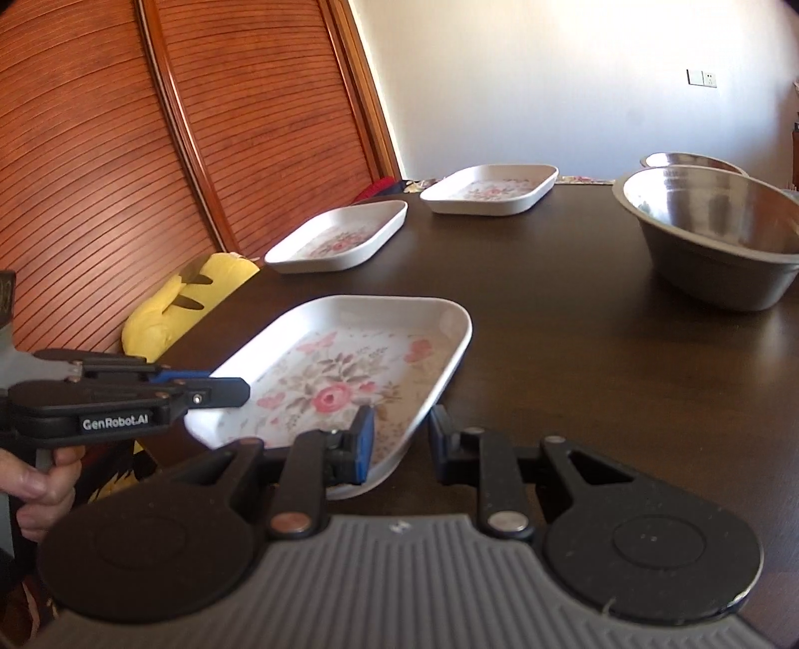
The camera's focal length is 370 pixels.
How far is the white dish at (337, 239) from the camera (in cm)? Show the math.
Physical size ≈ 15.8 cm
Opposite edges: (264, 258), (403, 223)
Size in pixels = √((403 − 264)² + (258 − 223)²) = 143 px
Depth = focal length × physical size / size in pixels = 370 × 15.8 / 143 = 40.9 cm
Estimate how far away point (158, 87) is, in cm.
60.2
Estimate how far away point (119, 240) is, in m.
0.63
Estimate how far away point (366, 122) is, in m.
1.22
